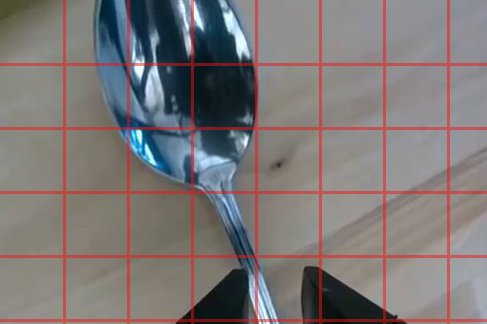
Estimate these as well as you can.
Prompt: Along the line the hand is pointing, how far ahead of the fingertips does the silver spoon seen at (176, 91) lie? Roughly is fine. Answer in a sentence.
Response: In the pointing direction, the distance still to close between the jaws and the silver spoon seen at (176, 91) is 20 millimetres.

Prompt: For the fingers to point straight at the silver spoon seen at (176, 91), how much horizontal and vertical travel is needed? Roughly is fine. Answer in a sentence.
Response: You point straight at the silver spoon seen at (176, 91) after moving 25 millimetres to the left and 50 millimetres up.

